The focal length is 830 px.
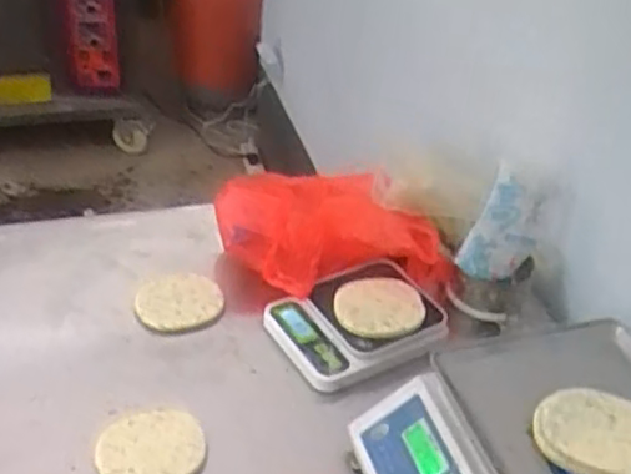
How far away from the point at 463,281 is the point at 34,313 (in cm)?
54.2

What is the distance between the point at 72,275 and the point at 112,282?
0.202 ft

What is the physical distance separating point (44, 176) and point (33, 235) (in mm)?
1674

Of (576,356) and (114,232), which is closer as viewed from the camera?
(576,356)

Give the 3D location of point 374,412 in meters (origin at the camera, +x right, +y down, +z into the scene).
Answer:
(0.063, 0.185, 0.880)

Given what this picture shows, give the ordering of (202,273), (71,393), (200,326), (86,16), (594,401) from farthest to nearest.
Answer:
(86,16) > (202,273) > (200,326) > (71,393) > (594,401)

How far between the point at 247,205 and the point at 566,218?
1.386ft

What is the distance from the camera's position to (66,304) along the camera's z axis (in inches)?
42.08

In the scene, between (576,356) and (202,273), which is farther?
(202,273)

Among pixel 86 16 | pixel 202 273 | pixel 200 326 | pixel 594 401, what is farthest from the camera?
pixel 86 16

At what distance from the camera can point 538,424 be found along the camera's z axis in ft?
2.579

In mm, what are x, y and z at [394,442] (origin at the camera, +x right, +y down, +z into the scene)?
(81, 209, 849)

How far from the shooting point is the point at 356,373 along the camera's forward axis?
0.968 m

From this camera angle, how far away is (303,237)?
1080 mm

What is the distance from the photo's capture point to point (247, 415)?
93.0 centimetres

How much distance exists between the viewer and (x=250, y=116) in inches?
115.69

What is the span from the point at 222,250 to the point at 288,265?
14.6 cm

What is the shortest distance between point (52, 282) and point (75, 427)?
0.283m

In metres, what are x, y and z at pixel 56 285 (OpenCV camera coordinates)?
(-0.345, 0.064, 1.104)

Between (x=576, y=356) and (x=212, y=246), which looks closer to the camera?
(x=576, y=356)

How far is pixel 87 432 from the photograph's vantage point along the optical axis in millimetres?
882

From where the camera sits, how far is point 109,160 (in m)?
2.849

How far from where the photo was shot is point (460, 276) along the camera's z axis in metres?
1.042
